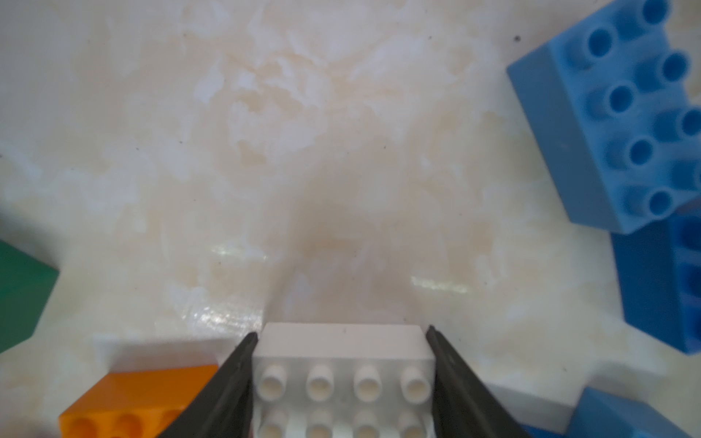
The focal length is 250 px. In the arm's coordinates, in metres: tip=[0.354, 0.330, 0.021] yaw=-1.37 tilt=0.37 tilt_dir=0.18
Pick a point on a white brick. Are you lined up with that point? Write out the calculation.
White brick: at (343, 364)
Going straight down, the gripper lands at: (344, 352)
Offset right in the image ~ 0.000 m
Offset up in the image ~ 0.008 m (measured in the arm's xy plane; from this camera angle, the point appears below the landing spot)
Image right, in the arm's axes = (cos(yaw), sin(yaw)) = (cos(-1.37), sin(-1.37)) = (0.199, -0.980)
Image up, in the arm's axes = (-sin(yaw), cos(yaw)) = (0.980, 0.199)
Move = offset right * image right + offset up * image up = 0.000 * (0.199, -0.980) + 0.008 * (0.980, 0.199) = (0.008, 0.002) m
Goal = tip + move = (0.354, 0.330) + (0.008, 0.002) = (0.362, 0.332) m
Distance to move = sqrt(0.008**2 + 0.002**2) = 0.008 m
Lined up (within 0.02 m)? 0.008 < 0.02, so yes
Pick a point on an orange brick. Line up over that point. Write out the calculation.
Orange brick: at (140, 401)
Going straight down, the gripper lands at: (344, 352)
Offset right in the image ~ -0.072 m
Offset up in the image ~ -0.013 m
Image right, in the arm's axes = (cos(yaw), sin(yaw)) = (cos(-1.37), sin(-1.37)) = (0.199, -0.980)
Image up, in the arm's axes = (-sin(yaw), cos(yaw)) = (0.980, 0.199)
Move = offset right * image right + offset up * image up = -0.072 * (0.199, -0.980) + (-0.013) * (0.980, 0.199) = (-0.027, 0.068) m
Goal = tip + move = (0.354, 0.330) + (-0.027, 0.068) = (0.327, 0.398) m
Distance to move = sqrt((-0.027)**2 + 0.068**2) = 0.073 m
Lined up to begin with (within 0.02 m)? 0.073 >= 0.02, so no
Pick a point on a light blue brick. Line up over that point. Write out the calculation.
Light blue brick: at (614, 122)
Going straight down, the gripper lands at: (344, 352)
Offset right in the image ~ 0.083 m
Offset up in the image ~ 0.079 m
Image right, in the arm's axes = (cos(yaw), sin(yaw)) = (cos(-1.37), sin(-1.37)) = (0.199, -0.980)
Image up, in the arm's axes = (-sin(yaw), cos(yaw)) = (0.980, 0.199)
Move = offset right * image right + offset up * image up = 0.083 * (0.199, -0.980) + 0.079 * (0.980, 0.199) = (0.094, -0.066) m
Goal = tip + move = (0.354, 0.330) + (0.094, -0.066) = (0.448, 0.264) m
Distance to move = sqrt(0.094**2 + (-0.066)**2) = 0.115 m
Lined up to begin with (within 0.02 m)? 0.115 >= 0.02, so no
